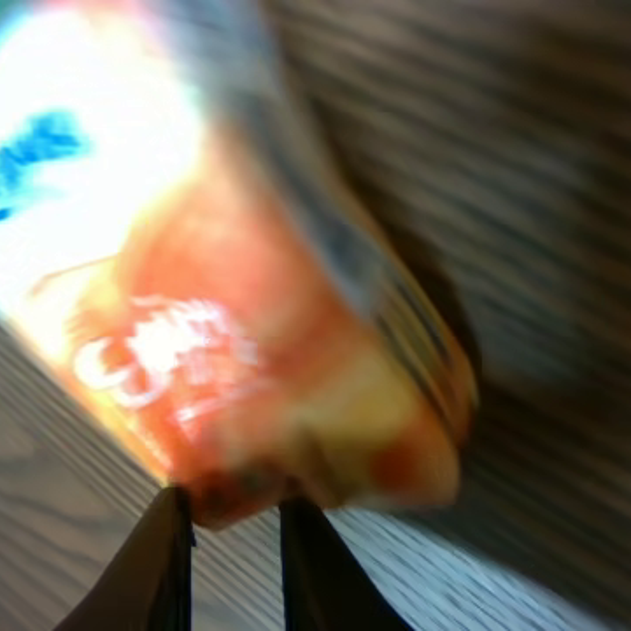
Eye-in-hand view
Input: how much the gripper must go left-right, up-down and front-back for touching the packet at 120,190 (inches)? Format: JSON Count right and down and forward as positive.
Output: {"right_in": -0.7, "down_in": -2.2, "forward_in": 0.0}
